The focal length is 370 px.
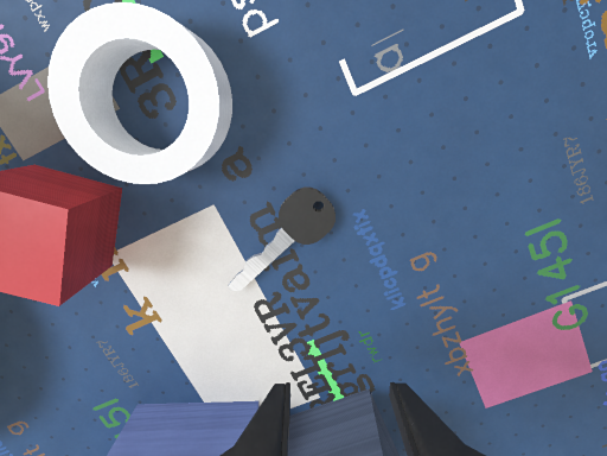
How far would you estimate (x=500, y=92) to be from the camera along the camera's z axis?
0.123m

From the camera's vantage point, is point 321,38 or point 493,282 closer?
point 321,38

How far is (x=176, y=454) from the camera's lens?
0.138 metres

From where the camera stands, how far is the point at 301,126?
128 millimetres

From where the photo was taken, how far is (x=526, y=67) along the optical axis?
121 millimetres

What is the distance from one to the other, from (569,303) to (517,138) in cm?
6.9

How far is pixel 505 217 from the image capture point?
0.444 ft

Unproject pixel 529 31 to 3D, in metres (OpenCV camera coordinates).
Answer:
(0.071, -0.062, 0.118)

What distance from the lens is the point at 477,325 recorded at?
148 millimetres

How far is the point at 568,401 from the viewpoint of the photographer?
158mm

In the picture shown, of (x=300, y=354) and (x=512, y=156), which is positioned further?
(x=300, y=354)

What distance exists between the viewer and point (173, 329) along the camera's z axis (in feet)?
0.498

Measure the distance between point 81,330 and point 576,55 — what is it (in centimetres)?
20.6

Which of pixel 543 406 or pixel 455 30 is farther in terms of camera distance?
pixel 543 406

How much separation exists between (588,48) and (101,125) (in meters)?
0.156

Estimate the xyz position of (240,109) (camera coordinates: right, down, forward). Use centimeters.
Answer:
(-2.1, -4.0, 12.6)

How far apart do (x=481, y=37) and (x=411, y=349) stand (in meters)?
0.116
